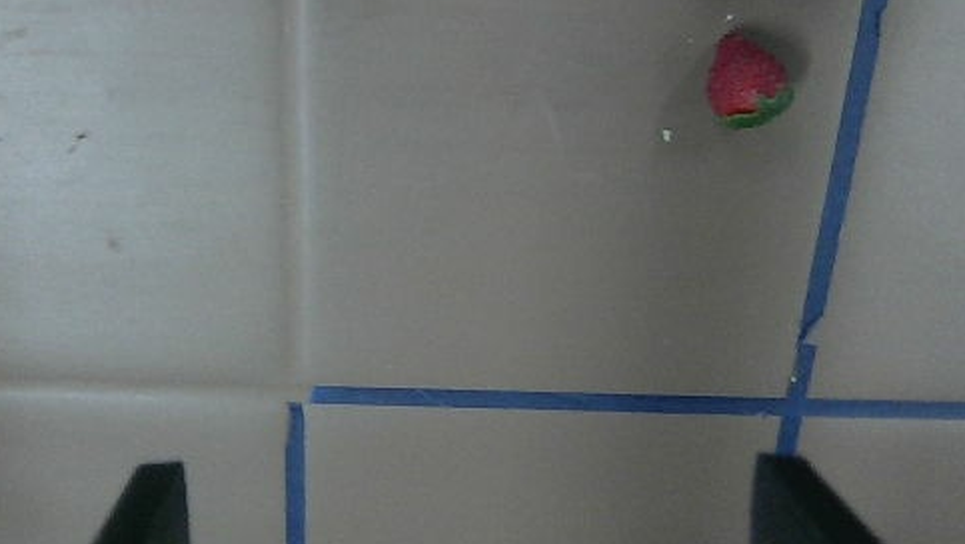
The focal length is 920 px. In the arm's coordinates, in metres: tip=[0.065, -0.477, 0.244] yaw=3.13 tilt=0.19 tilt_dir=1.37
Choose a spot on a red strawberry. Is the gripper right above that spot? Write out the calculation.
Red strawberry: at (748, 93)
Spot straight below the gripper: (445, 120)
Gap right in the picture ≈ 0.119 m
Gap up in the picture ≈ 0.018 m
Picture right, in the arm's axes = (cos(yaw), sin(yaw)) = (cos(3.13), sin(3.13)) = (-1.000, 0.012)
Picture up, in the arm's axes = (-sin(yaw), cos(yaw)) = (-0.012, -1.000)
Move = gap right * picture right + gap up * picture up = 0.119 * (-1.000, 0.012) + 0.018 * (-0.012, -1.000) = (-0.119, -0.017) m
Goal = tip + move = (0.065, -0.477) + (-0.119, -0.017) = (-0.054, -0.494) m
Distance to move = sqrt((-0.119)^2 + (-0.017)^2) = 0.120 m
Lined up (within 0.02 m)? 0.120 >= 0.02, so no
